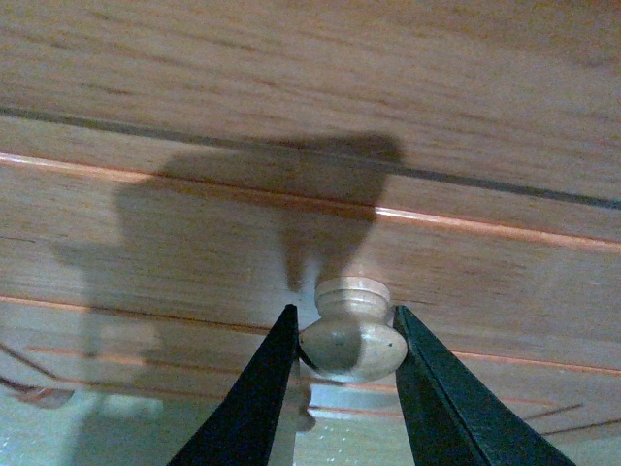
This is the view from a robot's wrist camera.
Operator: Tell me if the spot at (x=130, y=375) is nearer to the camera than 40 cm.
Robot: Yes.
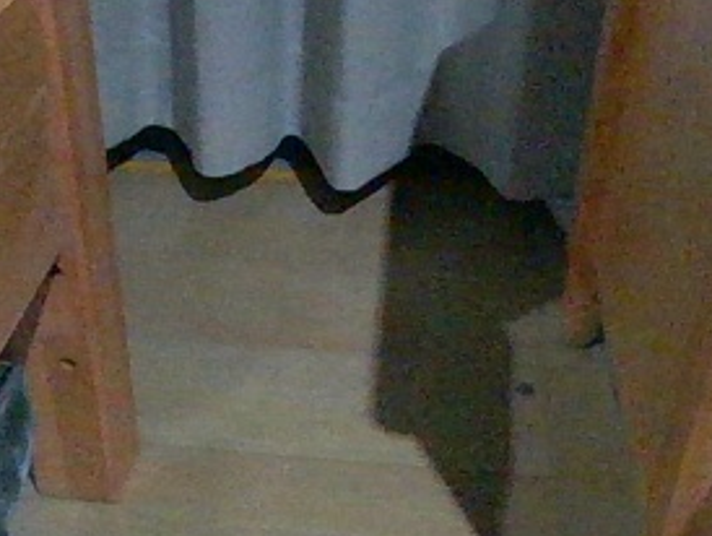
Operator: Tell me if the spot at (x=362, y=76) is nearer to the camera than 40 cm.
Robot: No.
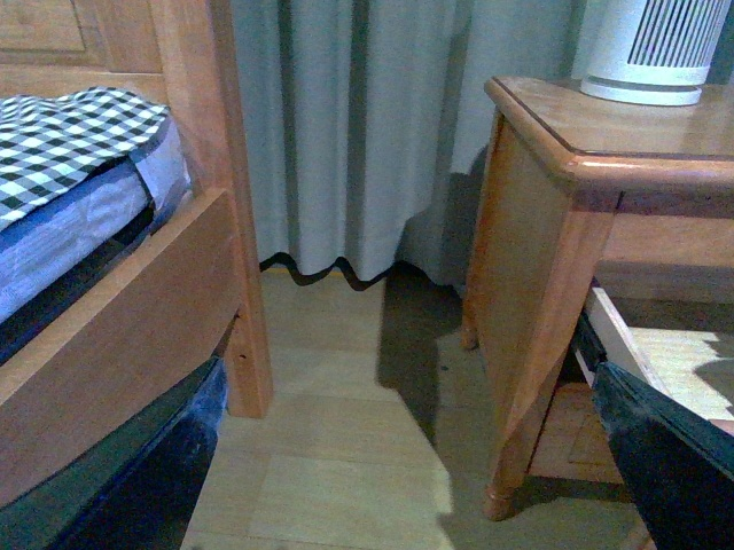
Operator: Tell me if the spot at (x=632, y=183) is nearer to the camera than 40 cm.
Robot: Yes.
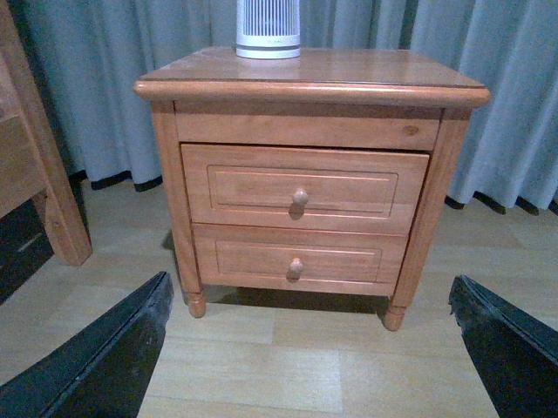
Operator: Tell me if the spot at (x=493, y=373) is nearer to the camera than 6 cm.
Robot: No.
